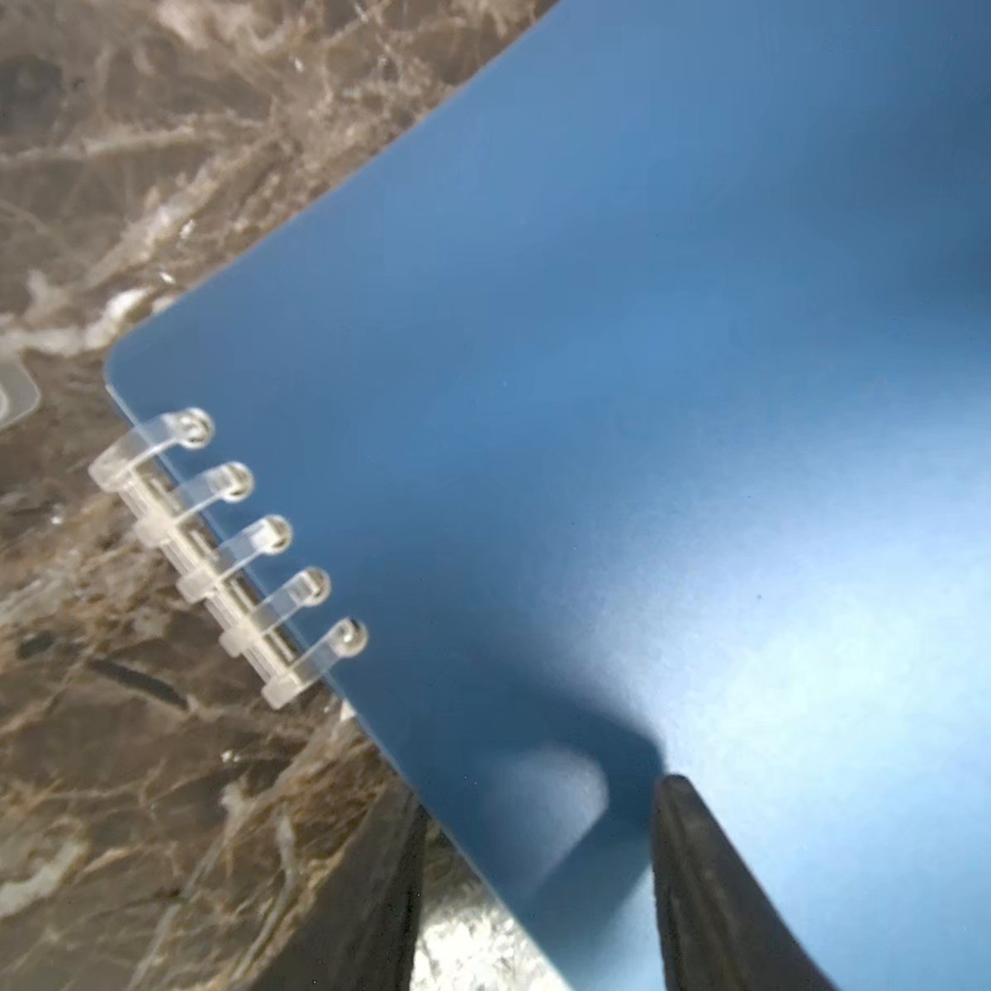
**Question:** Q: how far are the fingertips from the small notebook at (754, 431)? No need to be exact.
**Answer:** Approximately 3 inches.

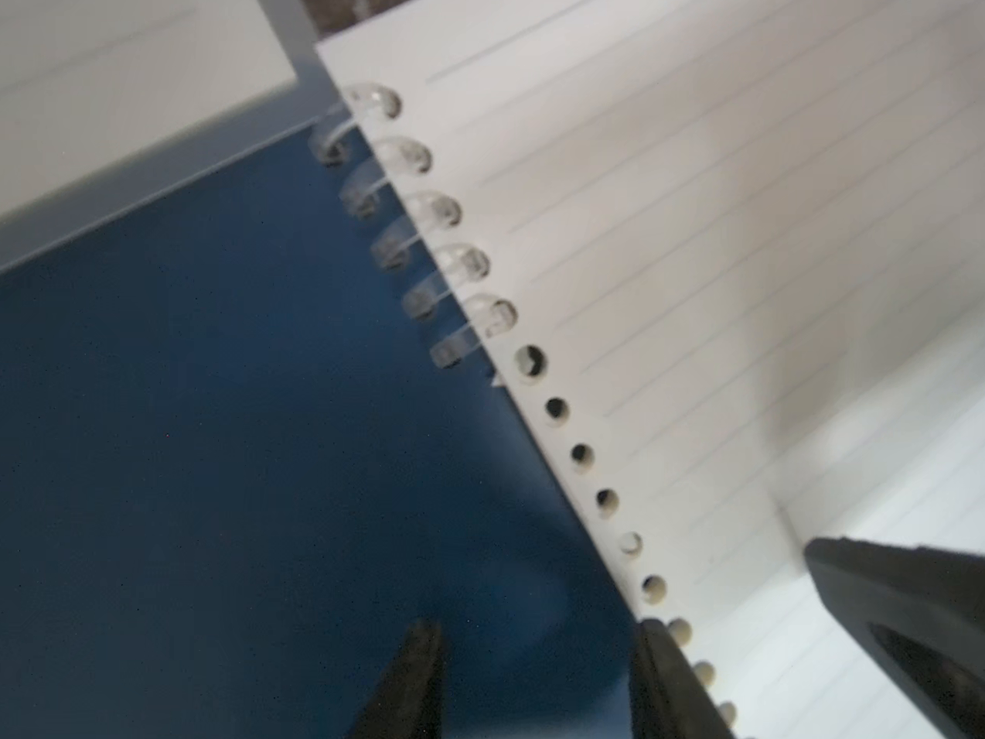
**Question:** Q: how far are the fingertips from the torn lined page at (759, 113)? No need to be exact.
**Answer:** Approximately 4 inches.

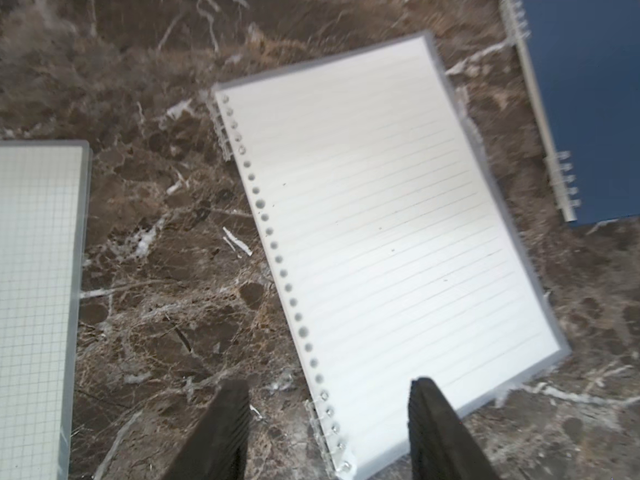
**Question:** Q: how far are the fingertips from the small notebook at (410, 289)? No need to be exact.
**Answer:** Approximately 7 inches.

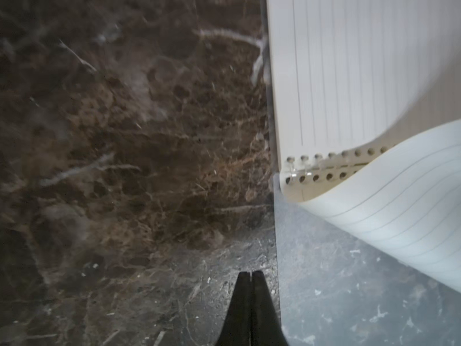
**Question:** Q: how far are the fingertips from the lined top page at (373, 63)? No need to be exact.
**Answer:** Approximately 6 inches.

